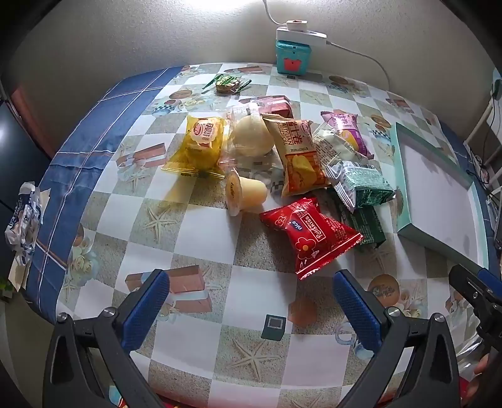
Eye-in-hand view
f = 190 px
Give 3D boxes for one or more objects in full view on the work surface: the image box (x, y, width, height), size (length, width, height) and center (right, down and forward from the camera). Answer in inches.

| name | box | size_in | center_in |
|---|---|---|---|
| red snack package | [259, 197, 104, 83] | [3.0, 2.8, 1.6] | [2.3, 1.0, 7.2] |
| yellow snack package | [262, 114, 67, 83] | [3.9, 2.1, 2.1] | [1.9, -2.5, 8.7] |
| yellow snack package | [162, 115, 63, 63] | [3.4, 2.7, 1.8] | [-2.6, -3.0, 9.3] |

